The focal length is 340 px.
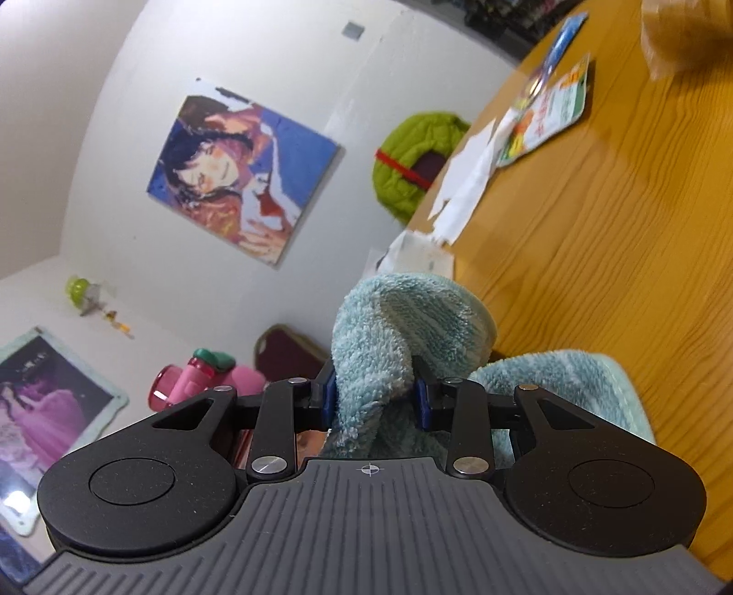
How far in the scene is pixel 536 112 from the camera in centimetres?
31.8

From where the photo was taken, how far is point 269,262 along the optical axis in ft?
5.489

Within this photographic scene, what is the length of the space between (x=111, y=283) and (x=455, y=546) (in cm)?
235.0

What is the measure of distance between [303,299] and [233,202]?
2.012 ft

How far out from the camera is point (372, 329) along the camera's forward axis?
0.377 feet

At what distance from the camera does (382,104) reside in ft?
4.670

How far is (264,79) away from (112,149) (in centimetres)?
102.5

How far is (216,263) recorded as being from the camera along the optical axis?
65.80 inches

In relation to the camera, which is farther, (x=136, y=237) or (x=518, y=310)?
(x=136, y=237)

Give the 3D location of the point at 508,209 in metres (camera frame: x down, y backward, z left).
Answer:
(-0.077, -0.308, -0.130)

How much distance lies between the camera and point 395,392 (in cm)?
9.9

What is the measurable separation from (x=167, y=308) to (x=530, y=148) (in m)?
2.028

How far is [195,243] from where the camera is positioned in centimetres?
163.3

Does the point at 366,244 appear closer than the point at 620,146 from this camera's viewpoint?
No

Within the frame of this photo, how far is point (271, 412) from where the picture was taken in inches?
3.03

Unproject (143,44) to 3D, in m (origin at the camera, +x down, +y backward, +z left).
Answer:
(-1.409, -1.227, 1.328)

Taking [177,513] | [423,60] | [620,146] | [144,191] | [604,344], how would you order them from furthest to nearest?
[144,191]
[423,60]
[620,146]
[604,344]
[177,513]

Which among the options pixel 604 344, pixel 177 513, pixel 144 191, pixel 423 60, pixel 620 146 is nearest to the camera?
pixel 177 513

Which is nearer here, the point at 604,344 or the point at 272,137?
the point at 604,344

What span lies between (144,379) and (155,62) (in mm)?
1737

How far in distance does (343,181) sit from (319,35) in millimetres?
763

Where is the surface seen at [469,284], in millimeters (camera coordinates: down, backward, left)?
(-4, -314, -90)

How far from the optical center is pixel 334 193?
5.122 ft
